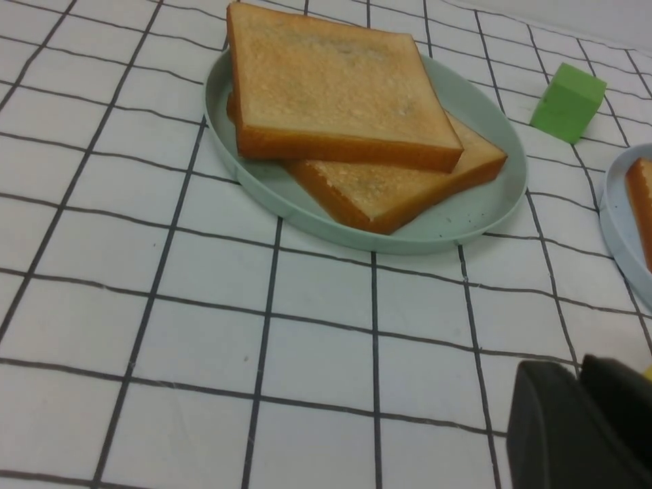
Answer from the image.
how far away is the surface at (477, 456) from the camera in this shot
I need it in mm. Somewhere near 241mm.
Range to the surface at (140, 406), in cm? That's 22.1cm.
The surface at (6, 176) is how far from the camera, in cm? Close to 27.7cm.
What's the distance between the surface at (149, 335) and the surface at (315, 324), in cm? Around 6.8cm.
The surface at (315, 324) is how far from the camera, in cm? The surface at (315, 324) sits about 26.4cm away.
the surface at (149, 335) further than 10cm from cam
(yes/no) Yes
